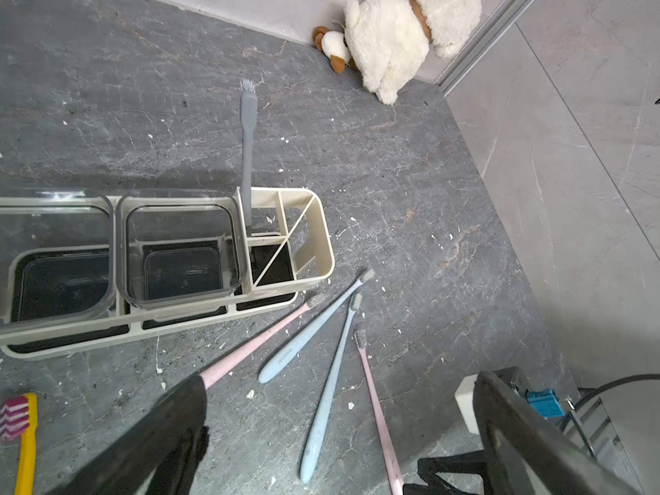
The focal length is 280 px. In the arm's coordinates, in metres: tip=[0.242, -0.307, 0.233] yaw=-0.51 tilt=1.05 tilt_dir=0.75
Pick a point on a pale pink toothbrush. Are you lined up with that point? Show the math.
Pale pink toothbrush: pixel (214, 373)
Where the gripper would land if it went straight down: (233, 398)
Gap right in the image ≈ -0.022 m
Gap up in the image ≈ 0.019 m
Image right, in the arm's axes = (cos(yaw), sin(yaw)) = (cos(-0.51), sin(-0.51)) = (0.873, -0.488)
Image up, in the arm's axes = (-sin(yaw), cos(yaw)) = (0.488, 0.873)
Move = gap right · image right + gap up · image up = -0.022 · (0.873, -0.488) + 0.019 · (0.488, 0.873) = (-0.010, 0.027) m
New position = tip + move = (0.242, -0.307) + (-0.010, 0.027) = (0.232, -0.280) m
Distance to move = √((-0.010)² + 0.027²) = 0.029 m
Lined up (within 0.02 m)? 0.029 ≥ 0.02, so no
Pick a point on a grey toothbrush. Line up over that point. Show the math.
Grey toothbrush: pixel (252, 117)
Where the gripper would land if it went straight down: (233, 398)
Gap right in the image ≈ -0.044 m, ignoring height (the point only appears right of the landing spot because of the viewpoint)
Gap up in the image ≈ 0.145 m
Image right, in the arm's axes = (cos(yaw), sin(yaw)) = (cos(-0.51), sin(-0.51)) = (0.873, -0.488)
Image up, in the arm's axes = (-sin(yaw), cos(yaw)) = (0.488, 0.873)
Move = gap right · image right + gap up · image up = -0.044 · (0.873, -0.488) + 0.145 · (0.488, 0.873) = (0.032, 0.148) m
New position = tip + move = (0.242, -0.307) + (0.032, 0.148) = (0.274, -0.159) m
Distance to move = √(0.032² + 0.148²) = 0.151 m
Already lined up (within 0.02 m)? 0.151 ≥ 0.02, so no
